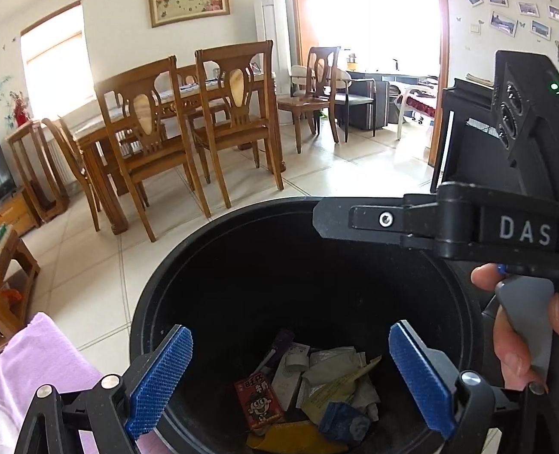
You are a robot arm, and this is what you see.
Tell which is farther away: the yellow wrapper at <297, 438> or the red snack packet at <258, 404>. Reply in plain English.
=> It would be the red snack packet.
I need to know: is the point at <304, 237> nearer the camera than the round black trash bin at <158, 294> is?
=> no
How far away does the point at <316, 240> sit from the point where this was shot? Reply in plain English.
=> It's 29.0 centimetres away.
